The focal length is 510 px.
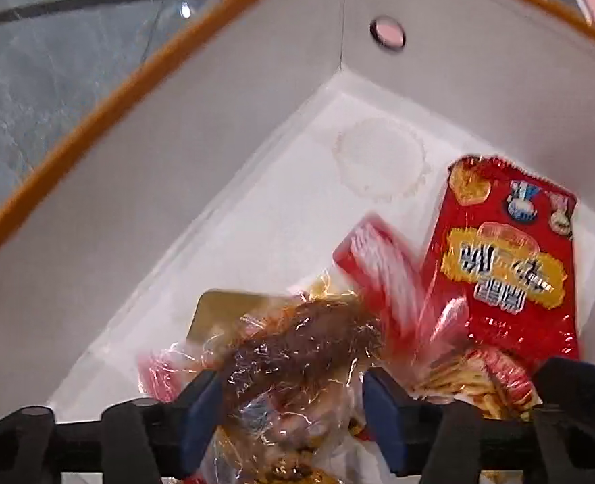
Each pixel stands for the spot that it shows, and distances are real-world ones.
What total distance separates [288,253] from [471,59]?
0.148 m

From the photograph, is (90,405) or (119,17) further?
(119,17)

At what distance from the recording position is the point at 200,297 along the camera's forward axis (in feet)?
0.821

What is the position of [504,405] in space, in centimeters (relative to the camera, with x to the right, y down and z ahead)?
(7.9, 6.1, 17.3)

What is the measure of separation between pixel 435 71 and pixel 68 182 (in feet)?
0.694

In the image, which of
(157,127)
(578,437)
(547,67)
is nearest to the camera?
(578,437)

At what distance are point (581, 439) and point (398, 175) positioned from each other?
221 millimetres

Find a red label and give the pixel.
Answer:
[383, 276]

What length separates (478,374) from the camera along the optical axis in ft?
0.597

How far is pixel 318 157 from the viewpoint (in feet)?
0.962

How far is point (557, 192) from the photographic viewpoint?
0.824 feet

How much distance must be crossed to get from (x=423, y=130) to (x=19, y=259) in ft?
0.777

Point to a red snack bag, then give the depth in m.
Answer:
(506,262), 0.222 m

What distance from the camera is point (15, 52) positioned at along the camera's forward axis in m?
0.942

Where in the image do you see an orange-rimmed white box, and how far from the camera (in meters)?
[127,107], 0.174 meters

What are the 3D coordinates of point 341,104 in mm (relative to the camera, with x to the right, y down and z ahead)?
(28, -87, 310)

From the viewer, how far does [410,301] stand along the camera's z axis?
8.40 inches

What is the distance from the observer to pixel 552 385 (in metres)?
0.115

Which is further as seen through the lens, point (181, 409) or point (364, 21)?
point (364, 21)

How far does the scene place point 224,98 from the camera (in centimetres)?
22.7
